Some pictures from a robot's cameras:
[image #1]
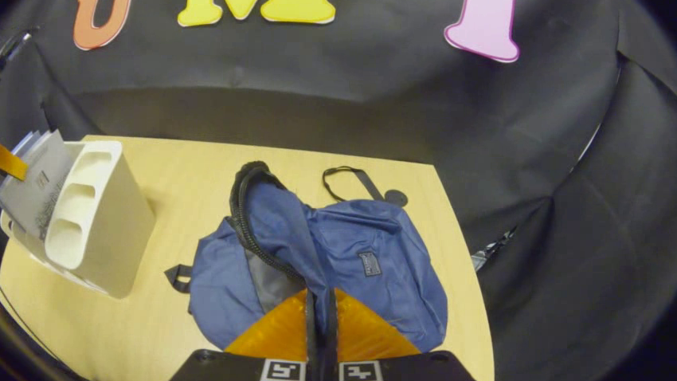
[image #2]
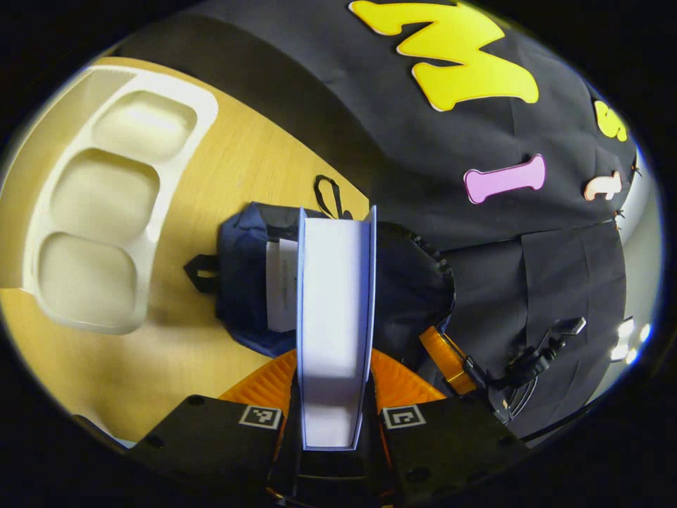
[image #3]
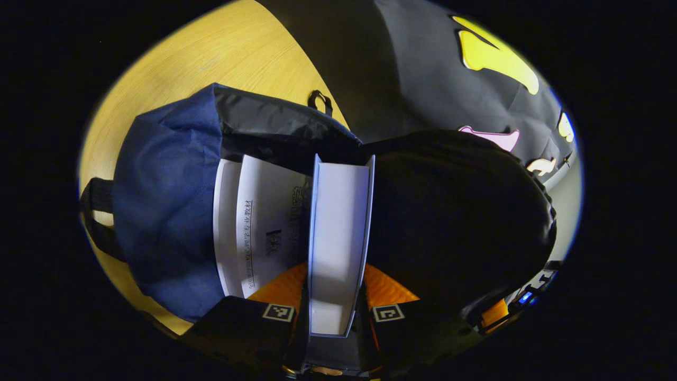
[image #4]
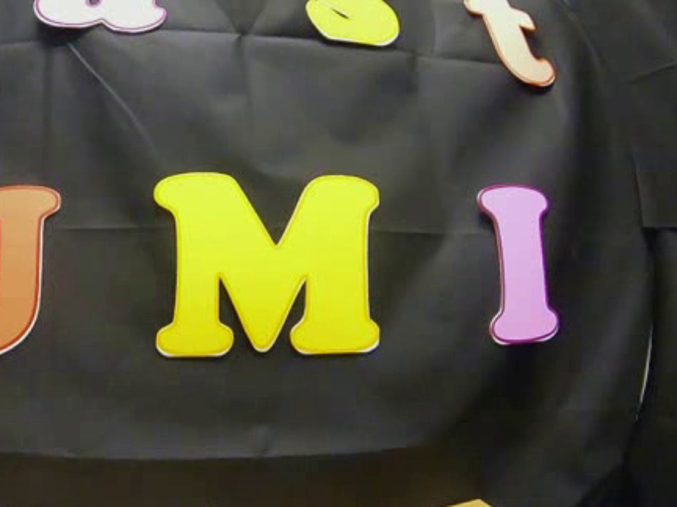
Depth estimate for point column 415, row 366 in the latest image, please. Roughly 30.1 in.
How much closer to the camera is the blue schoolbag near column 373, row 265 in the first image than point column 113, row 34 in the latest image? 8.1 in.
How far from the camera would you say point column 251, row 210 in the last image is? Roughly 25.6 in.
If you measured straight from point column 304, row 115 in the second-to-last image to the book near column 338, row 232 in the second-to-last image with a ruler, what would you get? Roughly 5.0 in.
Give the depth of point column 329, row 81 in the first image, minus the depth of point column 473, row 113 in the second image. 8.1 in.
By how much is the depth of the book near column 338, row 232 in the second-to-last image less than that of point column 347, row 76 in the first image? 15.9 in.
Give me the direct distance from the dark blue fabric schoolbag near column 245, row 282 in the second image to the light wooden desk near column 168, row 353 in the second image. Roughly 7.1 in.
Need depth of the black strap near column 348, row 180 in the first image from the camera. Roughly 24.5 in.
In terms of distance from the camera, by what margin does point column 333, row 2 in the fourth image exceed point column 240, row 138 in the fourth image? Roughly 4.1 in.
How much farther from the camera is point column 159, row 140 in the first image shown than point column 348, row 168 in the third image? 21.9 in.
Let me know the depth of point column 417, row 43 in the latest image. Roughly 32.2 in.
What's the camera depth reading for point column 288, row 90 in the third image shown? Roughly 8.7 in.
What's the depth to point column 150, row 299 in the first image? Roughly 12.2 in.
